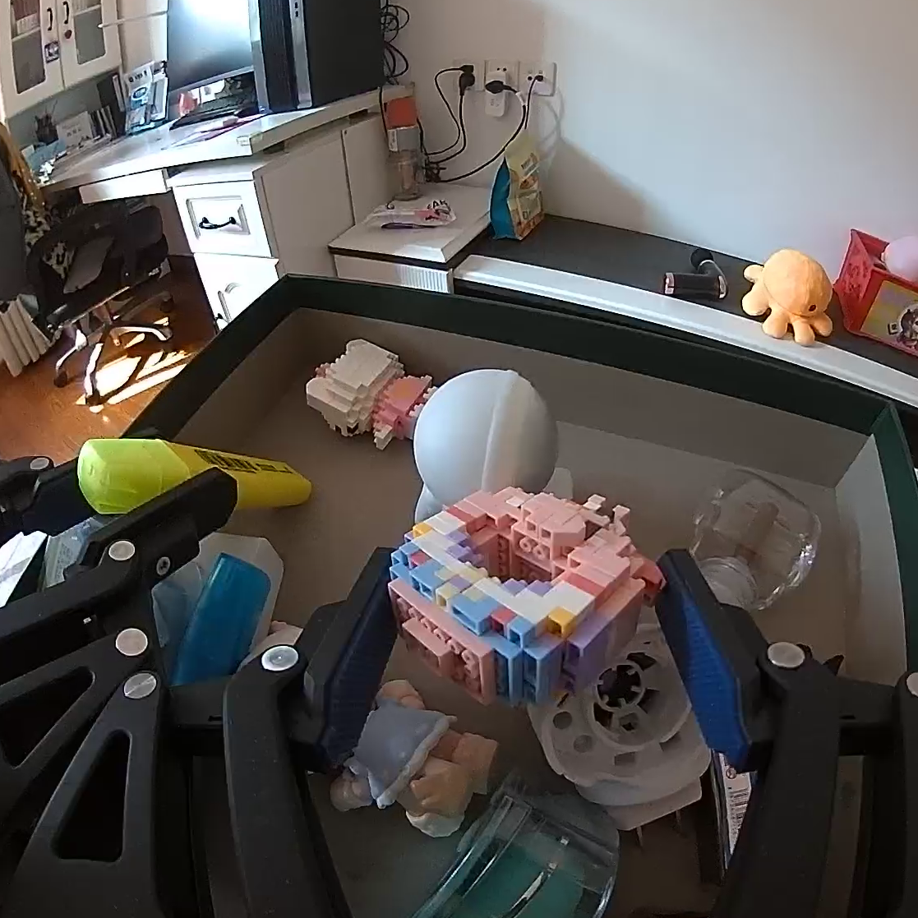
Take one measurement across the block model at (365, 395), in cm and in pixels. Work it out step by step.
Actual span ≈ 4.0 cm
Edges: (347, 434), (387, 351)
Span in the image = √((387 − 347)² + (434 − 351)²) = 92 px
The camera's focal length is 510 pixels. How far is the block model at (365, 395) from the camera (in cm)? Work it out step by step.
Distance from the camera = focal length × actual span ÷ span in the image = 510 × 4.0 ÷ 92 = 22.2 cm
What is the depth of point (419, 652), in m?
0.09
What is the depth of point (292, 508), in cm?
18.5
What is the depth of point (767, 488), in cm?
18.0
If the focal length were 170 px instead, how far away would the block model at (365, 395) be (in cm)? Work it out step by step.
Distance from the camera = focal length × actual span ÷ span in the image = 170 × 4.0 ÷ 92 = 7.4 cm
